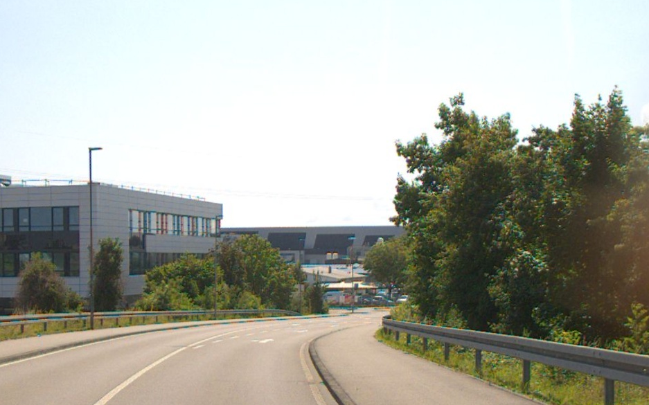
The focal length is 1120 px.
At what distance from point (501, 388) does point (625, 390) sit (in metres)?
2.50

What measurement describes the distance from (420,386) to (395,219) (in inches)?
1411

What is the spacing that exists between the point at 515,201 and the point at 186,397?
16249 millimetres

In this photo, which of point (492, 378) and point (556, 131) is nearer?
point (492, 378)

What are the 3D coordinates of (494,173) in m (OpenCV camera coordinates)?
(5.56, -0.89, 37.88)

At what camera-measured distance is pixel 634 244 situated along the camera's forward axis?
22.3m

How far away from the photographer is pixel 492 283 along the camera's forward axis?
30982mm

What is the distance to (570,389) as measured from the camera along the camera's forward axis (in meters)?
15.3

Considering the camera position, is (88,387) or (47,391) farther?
(88,387)

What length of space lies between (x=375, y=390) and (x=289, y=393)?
1445mm

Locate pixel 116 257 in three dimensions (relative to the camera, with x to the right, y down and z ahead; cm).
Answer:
(-1331, 330, 7052)

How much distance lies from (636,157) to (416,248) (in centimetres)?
2866

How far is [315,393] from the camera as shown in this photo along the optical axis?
17490 mm

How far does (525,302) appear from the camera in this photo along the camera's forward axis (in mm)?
30316

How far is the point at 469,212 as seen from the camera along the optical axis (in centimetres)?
3824

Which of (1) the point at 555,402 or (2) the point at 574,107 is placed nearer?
(1) the point at 555,402

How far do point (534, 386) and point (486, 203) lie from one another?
65.8 ft

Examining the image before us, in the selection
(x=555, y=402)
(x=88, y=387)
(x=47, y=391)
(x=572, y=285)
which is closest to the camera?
(x=555, y=402)

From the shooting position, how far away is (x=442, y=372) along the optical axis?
66.7 ft

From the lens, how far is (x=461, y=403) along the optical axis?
14721 millimetres

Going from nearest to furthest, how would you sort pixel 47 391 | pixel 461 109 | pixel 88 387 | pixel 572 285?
pixel 47 391, pixel 88 387, pixel 572 285, pixel 461 109

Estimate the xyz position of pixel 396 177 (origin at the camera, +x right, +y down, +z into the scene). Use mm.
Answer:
(3269, -1070, 52092)

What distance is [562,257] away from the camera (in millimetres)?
25296
